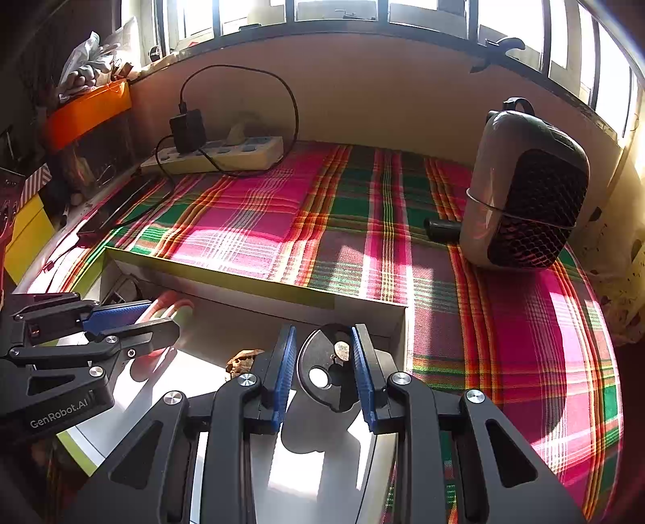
Q: Is the point at (467, 400) in excess of 4 centimetres from the lens?
A: Yes.
Q: Is the point at (477, 398) in excess of 10 centimetres from the lens?
A: No.
Q: Is the point at (391, 207) in excess of 30 centimetres from the lens?
A: No.
Q: Is the point at (428, 378) in excess of 8 centimetres from the lens?
A: Yes.
